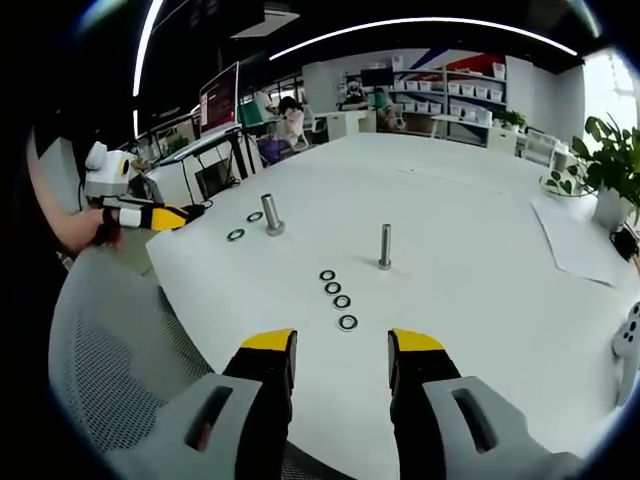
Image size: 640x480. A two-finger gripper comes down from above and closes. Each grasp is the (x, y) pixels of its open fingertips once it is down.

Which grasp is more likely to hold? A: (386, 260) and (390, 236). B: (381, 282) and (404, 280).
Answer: A

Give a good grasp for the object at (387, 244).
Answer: [[363, 247], [407, 248]]

